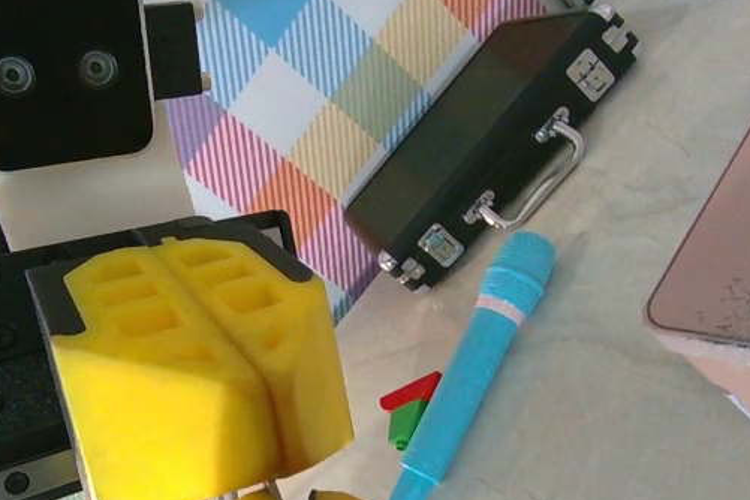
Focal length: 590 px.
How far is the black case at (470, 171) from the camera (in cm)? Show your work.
Physical size ≈ 29.7 cm
Endpoints: (386, 270), (613, 7)
Size in pixels = √((613 − 386)² + (270 − 7)²) = 347 px
Depth = focal length × physical size / size in pixels = 590 × 29.7 / 347 = 50.5 cm
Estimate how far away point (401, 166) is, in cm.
66.0
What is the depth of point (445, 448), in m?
0.420
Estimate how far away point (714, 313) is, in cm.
23.6
